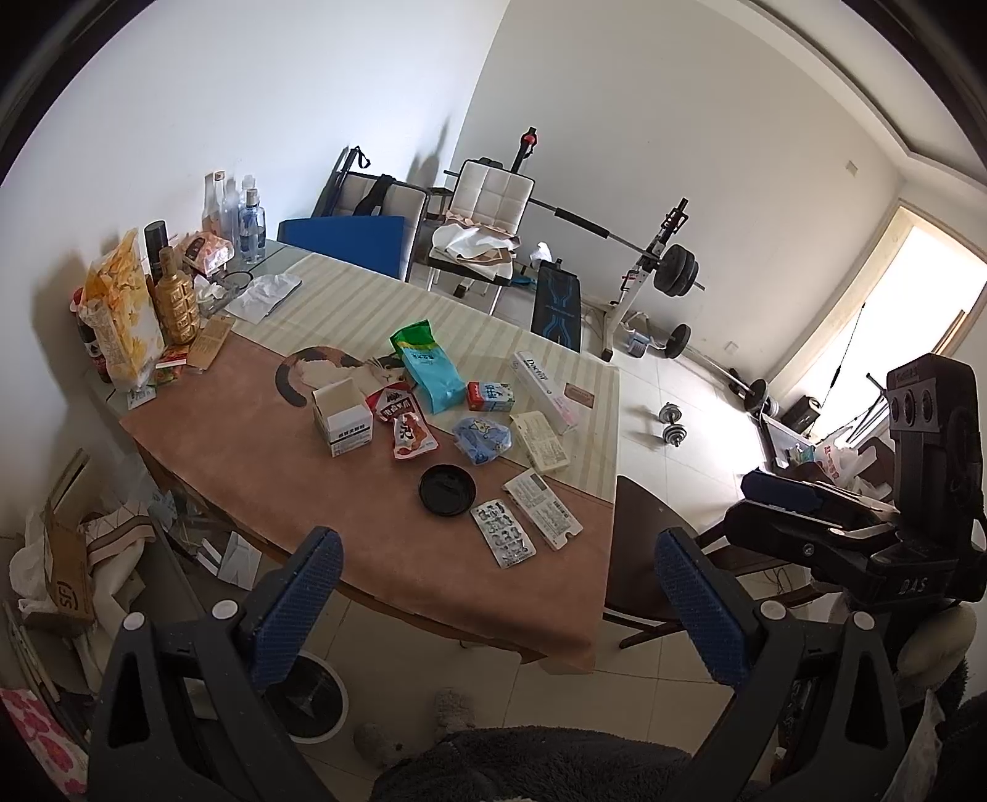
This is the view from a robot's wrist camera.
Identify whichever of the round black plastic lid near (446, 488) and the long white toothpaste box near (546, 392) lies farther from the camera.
The long white toothpaste box

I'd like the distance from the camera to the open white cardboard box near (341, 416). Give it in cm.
Around 54.0 centimetres

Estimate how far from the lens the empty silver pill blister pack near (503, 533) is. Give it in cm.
Around 58.0 centimetres

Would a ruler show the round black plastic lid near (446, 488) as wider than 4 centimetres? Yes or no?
Yes

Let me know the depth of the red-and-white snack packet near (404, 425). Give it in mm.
Around 644 millimetres

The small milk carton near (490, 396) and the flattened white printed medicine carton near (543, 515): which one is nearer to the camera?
The flattened white printed medicine carton

